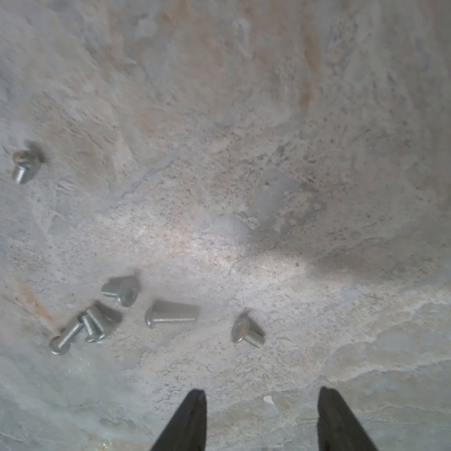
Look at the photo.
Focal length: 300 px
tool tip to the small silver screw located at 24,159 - 12.5 centimeters
